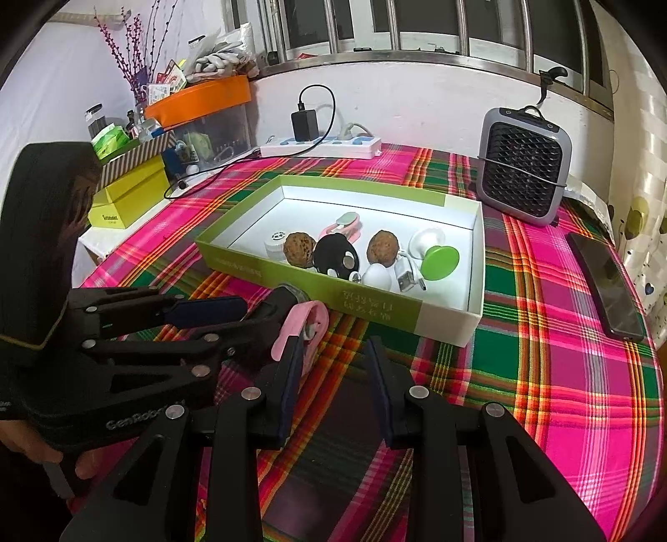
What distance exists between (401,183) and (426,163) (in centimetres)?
11.6

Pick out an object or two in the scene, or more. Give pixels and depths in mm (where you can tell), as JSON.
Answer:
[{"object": "pink clip", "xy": [301, 325], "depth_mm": 147}, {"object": "box", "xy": [374, 309], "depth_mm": 160}, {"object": "dark phone", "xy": [605, 284]}]

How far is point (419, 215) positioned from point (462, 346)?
153 millimetres

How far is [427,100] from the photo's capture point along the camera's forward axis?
1.279ft

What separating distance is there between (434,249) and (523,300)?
91 mm

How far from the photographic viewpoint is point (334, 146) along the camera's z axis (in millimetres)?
425

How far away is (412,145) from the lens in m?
0.47

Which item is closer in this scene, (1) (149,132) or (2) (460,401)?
(2) (460,401)

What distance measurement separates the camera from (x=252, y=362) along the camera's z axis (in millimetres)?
151

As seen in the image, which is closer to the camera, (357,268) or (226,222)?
(357,268)

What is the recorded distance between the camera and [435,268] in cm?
18.3

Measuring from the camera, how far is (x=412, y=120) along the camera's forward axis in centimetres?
43.2

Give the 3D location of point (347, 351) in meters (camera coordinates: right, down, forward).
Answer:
(0.010, 0.046, 0.159)

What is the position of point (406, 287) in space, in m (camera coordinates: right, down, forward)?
(0.054, 0.006, 0.183)

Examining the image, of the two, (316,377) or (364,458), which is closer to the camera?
(364,458)

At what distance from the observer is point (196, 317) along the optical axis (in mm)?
143

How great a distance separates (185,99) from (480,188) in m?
0.57

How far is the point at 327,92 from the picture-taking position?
45.8 centimetres
